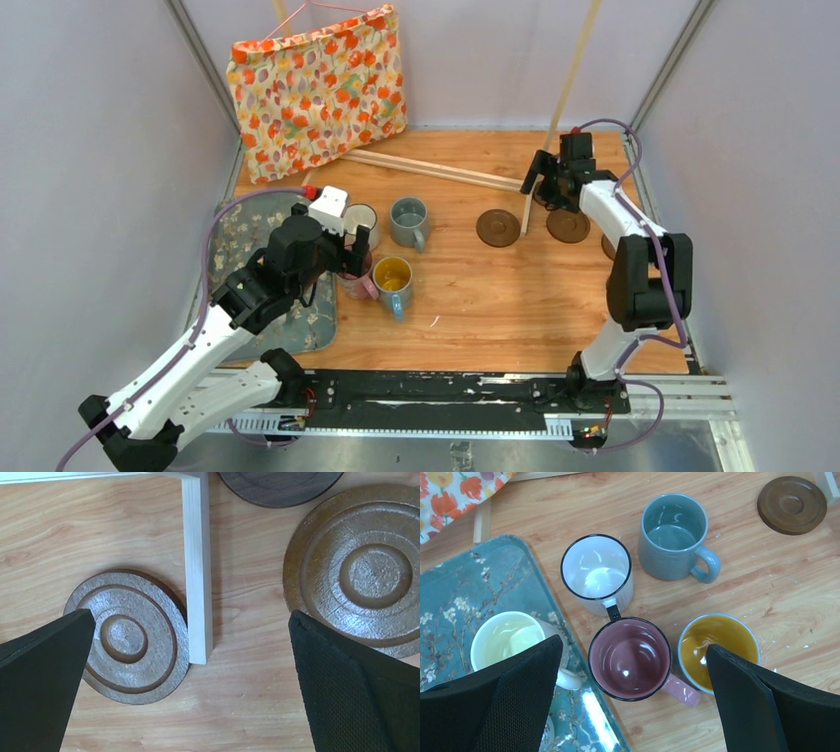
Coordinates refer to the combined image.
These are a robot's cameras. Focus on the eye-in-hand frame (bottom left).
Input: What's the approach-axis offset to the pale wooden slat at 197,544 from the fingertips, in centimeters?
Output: about 7.1 cm
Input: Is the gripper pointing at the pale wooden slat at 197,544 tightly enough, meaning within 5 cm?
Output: yes
